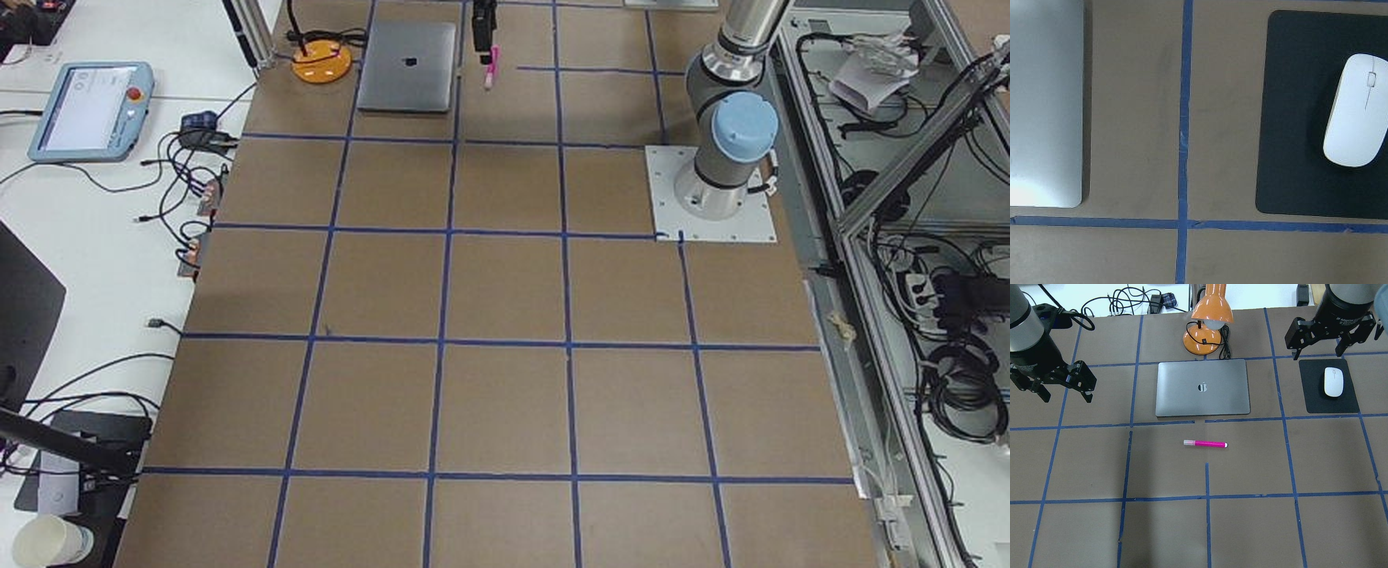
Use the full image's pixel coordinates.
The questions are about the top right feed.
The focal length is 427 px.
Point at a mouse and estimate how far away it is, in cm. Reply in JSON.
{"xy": [1360, 109], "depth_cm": 42.5}
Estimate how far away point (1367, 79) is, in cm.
42.3
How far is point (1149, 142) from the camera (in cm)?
44.8
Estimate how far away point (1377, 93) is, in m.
0.423
